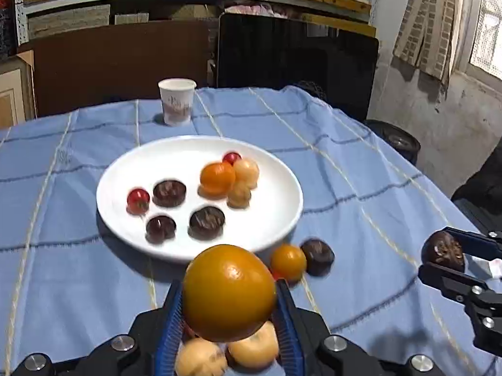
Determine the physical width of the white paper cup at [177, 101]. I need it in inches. 2.4 inches
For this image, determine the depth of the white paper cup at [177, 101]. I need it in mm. 525 millimetres
